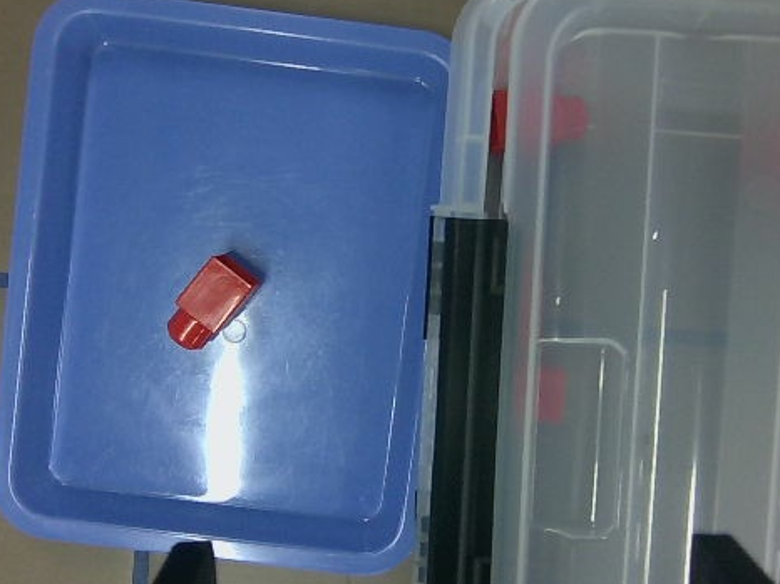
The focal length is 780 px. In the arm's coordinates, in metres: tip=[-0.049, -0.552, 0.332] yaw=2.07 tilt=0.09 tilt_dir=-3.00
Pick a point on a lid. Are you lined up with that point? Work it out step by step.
Lid: at (200, 131)
Going straight down, the gripper lands at: (396, 353)
Error right in the picture ≈ -0.117 m
Error up in the picture ≈ 0.140 m
Picture right, in the arm's axes = (cos(yaw), sin(yaw)) = (cos(2.07), sin(2.07)) = (-0.479, 0.878)
Picture up, in the arm's axes = (-sin(yaw), cos(yaw)) = (-0.878, -0.479)
Move = error right × picture right + error up × picture up = -0.117 × (-0.479, 0.878) + 0.140 × (-0.878, -0.479) = (-0.067, -0.170) m
New position = tip + move = (-0.049, -0.552) + (-0.067, -0.170) = (-0.116, -0.722) m
Distance to move = √((-0.067)² + (-0.170)²) = 0.183 m
Lined up (within 0.02 m)? 0.183 ≥ 0.02, so no
